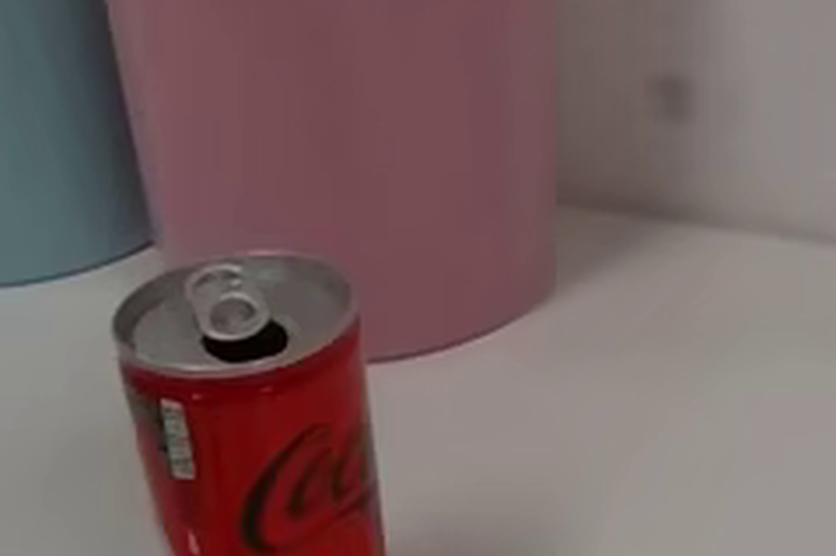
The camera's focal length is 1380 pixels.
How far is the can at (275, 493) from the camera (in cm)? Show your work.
True size ≈ 4.8 cm
Endpoints: (159, 518), (375, 472)
Size in the image = √((375 - 159)² + (518 - 472)²) = 221 px
Depth = focal length · true size / size in the image = 1380 · 4.8 / 221 = 30.0 cm
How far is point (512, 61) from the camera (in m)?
0.44
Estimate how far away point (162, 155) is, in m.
0.47
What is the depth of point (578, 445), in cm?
41.6
